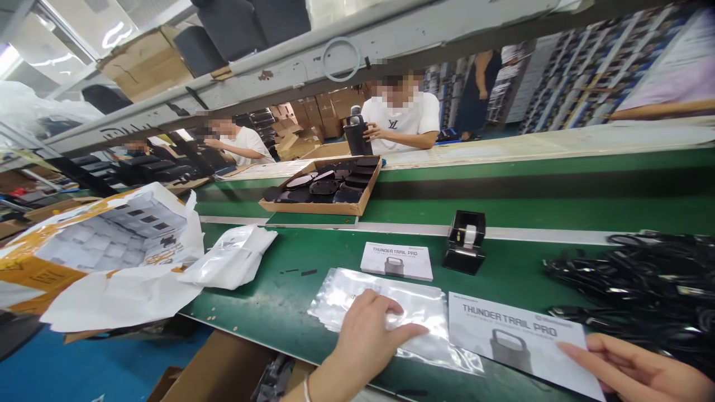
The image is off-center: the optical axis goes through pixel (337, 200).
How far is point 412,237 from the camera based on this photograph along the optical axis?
0.405m

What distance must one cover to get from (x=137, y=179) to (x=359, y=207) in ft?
7.283

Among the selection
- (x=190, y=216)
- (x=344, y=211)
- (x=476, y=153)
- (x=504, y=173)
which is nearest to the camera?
(x=344, y=211)

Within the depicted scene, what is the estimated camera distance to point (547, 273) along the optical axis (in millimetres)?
275

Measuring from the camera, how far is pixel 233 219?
689 millimetres

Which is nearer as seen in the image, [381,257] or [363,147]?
[381,257]

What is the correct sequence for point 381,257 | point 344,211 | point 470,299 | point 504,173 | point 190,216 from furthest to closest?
point 504,173
point 190,216
point 344,211
point 381,257
point 470,299

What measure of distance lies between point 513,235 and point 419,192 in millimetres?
368

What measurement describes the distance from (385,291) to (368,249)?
0.333 feet

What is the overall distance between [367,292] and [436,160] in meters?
0.741

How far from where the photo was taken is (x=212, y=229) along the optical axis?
0.635 metres

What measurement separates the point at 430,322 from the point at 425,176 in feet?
1.988

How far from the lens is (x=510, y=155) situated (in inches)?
25.67

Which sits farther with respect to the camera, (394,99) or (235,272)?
(394,99)

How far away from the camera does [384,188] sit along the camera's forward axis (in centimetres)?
73.1

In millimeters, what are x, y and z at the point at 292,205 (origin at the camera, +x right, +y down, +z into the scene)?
(-134, 19, 517)

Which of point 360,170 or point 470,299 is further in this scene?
point 360,170

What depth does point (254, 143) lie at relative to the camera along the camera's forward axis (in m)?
1.482

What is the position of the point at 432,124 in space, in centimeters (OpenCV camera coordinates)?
(48.5, -51.5, 88.9)

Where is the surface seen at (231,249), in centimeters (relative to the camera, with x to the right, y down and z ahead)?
(-25.4, 15.2, 41.7)

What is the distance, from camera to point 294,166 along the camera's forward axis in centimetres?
114.0

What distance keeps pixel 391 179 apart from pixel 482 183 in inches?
12.28

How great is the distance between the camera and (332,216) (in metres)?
0.512
